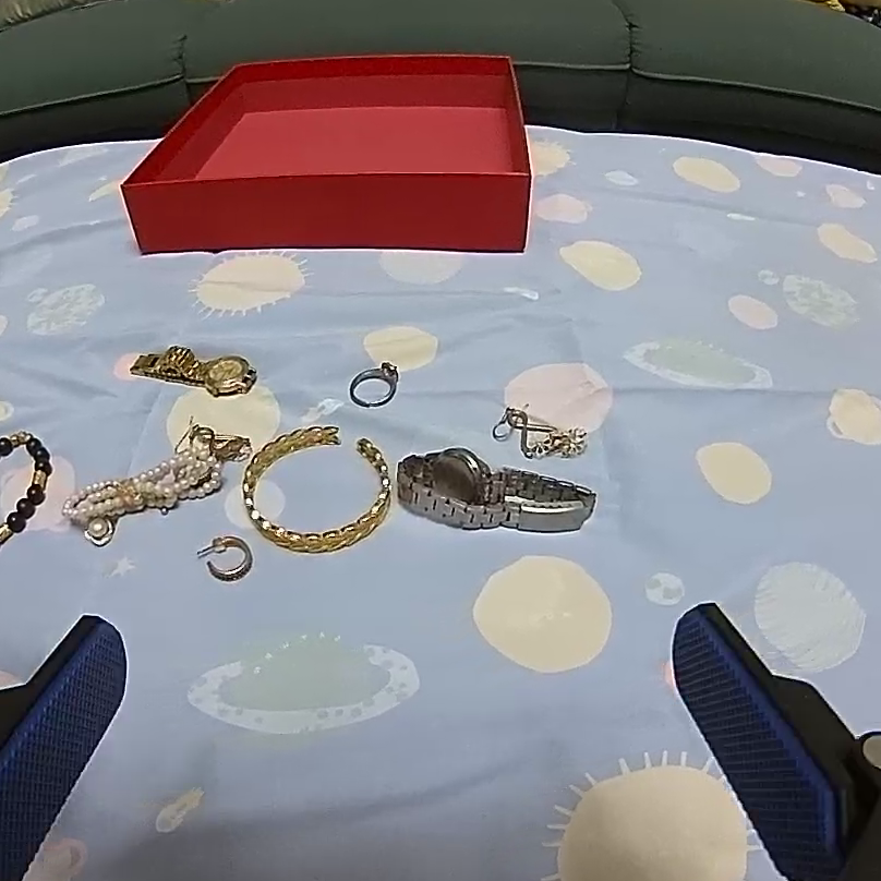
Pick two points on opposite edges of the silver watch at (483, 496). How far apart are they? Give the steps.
Physical size ≈ 7.3 cm
Opposite edges: (397, 469), (581, 527)
Size in pixels = √((581 - 397)² + (527 - 469)²) = 193 px
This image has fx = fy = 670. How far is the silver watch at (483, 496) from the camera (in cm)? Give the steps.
Depth = focal length · physical size / size in pixels = 670 · 7.3 / 193 = 25.3 cm
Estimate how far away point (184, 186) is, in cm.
35.8
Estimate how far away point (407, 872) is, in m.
0.162
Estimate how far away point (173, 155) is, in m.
0.425
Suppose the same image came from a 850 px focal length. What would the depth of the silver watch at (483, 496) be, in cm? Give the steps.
Depth = focal length · physical size / size in pixels = 850 · 7.3 / 193 = 32.2 cm
